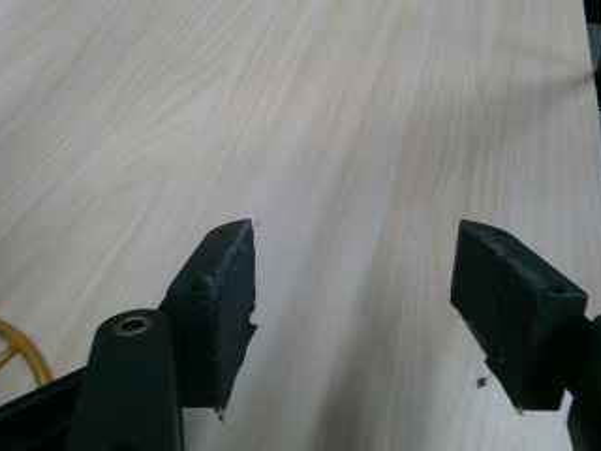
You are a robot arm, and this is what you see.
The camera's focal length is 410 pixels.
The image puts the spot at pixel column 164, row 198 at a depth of twenty-two centimetres.
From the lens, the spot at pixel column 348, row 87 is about twenty-six centimetres away.
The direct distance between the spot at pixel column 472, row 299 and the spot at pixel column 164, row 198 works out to seventeen centimetres.
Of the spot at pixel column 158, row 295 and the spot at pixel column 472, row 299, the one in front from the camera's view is the spot at pixel column 472, row 299.
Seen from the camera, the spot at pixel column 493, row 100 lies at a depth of twenty-four centimetres.
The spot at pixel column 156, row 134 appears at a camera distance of twenty-five centimetres.
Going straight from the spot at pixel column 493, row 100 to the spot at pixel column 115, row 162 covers twenty-three centimetres.
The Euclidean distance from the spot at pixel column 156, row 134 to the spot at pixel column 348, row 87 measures twelve centimetres.
